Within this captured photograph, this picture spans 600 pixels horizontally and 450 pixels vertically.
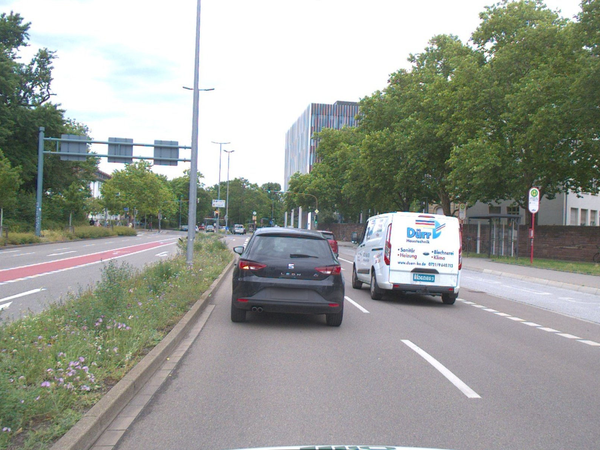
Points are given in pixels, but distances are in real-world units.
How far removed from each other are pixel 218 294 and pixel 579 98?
2788cm

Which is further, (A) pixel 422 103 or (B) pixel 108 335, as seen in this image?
(A) pixel 422 103

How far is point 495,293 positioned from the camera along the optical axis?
57.9ft

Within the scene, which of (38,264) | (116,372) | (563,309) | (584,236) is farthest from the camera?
(584,236)

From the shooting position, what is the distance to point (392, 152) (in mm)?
49373

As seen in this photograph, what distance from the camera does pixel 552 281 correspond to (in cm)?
2033

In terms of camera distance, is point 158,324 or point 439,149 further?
point 439,149

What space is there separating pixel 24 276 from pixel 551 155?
106 ft

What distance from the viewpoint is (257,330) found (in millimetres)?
8676

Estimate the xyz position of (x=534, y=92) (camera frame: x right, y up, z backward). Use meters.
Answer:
(13.63, 7.35, -34.82)

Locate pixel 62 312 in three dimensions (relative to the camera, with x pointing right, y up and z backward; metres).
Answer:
(-3.10, -1.08, -7.97)

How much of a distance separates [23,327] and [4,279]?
35.4 ft

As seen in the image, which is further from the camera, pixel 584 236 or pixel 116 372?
pixel 584 236

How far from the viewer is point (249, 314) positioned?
845cm

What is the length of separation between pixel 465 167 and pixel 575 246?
9.12 metres

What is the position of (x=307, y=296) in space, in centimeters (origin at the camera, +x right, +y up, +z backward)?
(11, -94, -843)

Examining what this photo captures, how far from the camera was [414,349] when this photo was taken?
7609mm

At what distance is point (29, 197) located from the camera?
56.8 meters

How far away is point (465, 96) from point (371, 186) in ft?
54.3

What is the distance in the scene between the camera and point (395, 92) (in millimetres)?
56157

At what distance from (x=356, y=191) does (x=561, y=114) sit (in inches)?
952

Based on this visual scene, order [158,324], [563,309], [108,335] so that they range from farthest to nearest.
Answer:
[563,309] > [158,324] > [108,335]

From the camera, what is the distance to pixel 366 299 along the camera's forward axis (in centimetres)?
1360
